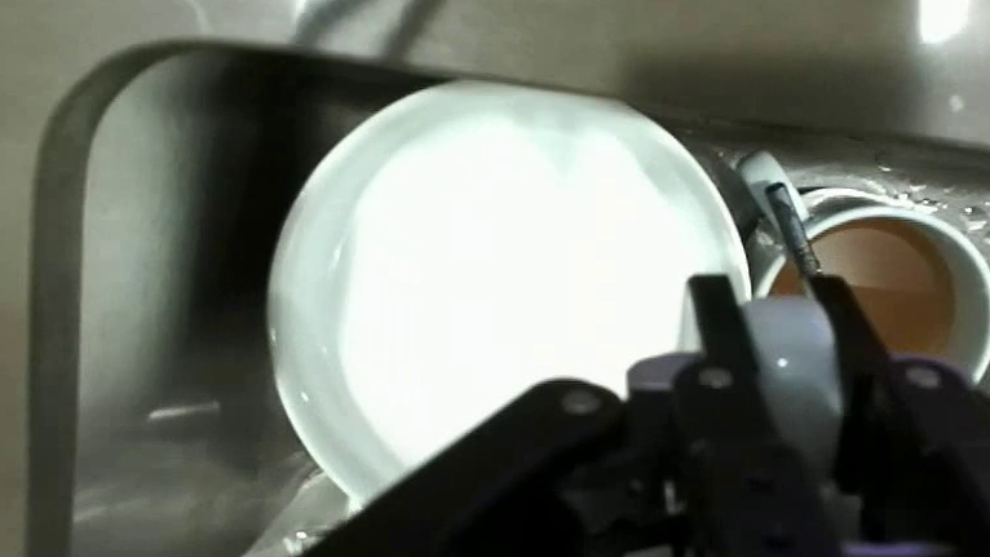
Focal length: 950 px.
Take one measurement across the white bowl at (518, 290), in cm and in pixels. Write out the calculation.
Actual span ~ 15.4 cm
Edges: (271, 352), (696, 160)
Span in pixels = sqrt((696 - 271)**2 + (352 - 160)**2) = 466 px
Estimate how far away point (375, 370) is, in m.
0.333
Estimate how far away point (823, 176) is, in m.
0.343
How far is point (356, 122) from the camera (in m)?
0.323
